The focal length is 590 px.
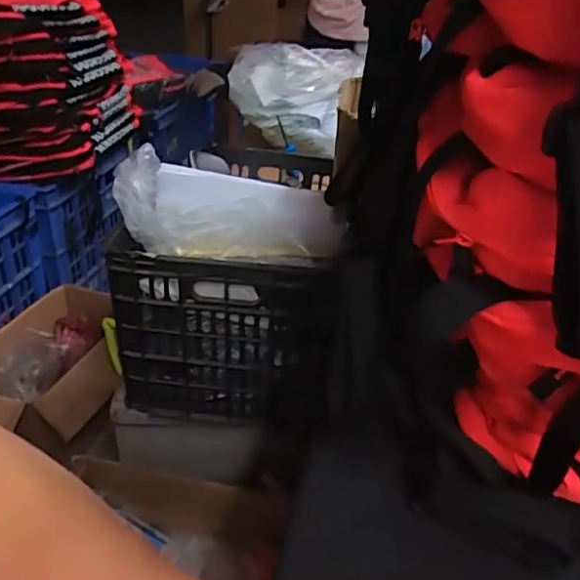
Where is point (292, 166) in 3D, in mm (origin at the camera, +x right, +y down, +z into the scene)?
(5, -240, 1139)

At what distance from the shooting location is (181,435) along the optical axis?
947 millimetres

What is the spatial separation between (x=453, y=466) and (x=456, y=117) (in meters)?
0.224

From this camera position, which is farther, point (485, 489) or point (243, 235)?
point (243, 235)

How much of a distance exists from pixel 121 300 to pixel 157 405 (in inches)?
7.35

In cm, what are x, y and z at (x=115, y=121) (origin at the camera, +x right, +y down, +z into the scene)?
(-46.5, -44.9, 155.9)

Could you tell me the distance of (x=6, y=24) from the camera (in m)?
1.275

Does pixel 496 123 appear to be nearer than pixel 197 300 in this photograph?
Yes

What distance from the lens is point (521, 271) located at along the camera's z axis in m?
0.301

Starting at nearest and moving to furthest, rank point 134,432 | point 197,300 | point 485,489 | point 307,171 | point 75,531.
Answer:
point 75,531
point 485,489
point 197,300
point 134,432
point 307,171

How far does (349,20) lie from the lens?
156.2 centimetres

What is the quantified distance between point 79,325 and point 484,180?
1314mm

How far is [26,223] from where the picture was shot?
140.4 cm

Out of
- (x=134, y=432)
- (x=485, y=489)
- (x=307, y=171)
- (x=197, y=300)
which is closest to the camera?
(x=485, y=489)

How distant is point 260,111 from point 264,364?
0.731 meters

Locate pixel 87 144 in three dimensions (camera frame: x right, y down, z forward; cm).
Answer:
(-49.8, -35.9, 143.8)

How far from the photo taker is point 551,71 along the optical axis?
0.858 feet

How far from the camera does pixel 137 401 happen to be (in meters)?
0.894

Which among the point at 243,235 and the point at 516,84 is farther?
the point at 243,235

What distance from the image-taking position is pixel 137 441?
945 mm

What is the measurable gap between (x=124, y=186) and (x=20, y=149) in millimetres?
753

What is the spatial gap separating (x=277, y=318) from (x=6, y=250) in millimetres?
891

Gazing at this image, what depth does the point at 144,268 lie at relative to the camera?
30.04 inches
